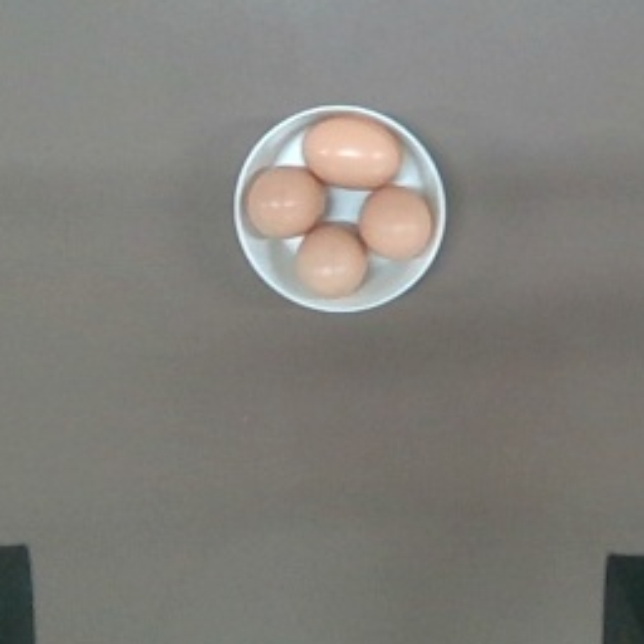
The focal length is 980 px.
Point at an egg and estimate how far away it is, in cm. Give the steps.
Pixel: (348, 152)
Edges: (303, 150), (401, 150)
Size in pixels = 401 − 303 = 98 px
Real size ≈ 5.6 cm
Distance from the camera = focal length × real size / size in pixels = 980 × 5.6 / 98 = 56.0 cm
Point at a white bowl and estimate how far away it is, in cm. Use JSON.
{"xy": [270, 255], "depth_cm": 56.9}
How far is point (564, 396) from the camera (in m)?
0.621
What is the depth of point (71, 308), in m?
0.620
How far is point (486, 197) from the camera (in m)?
0.595
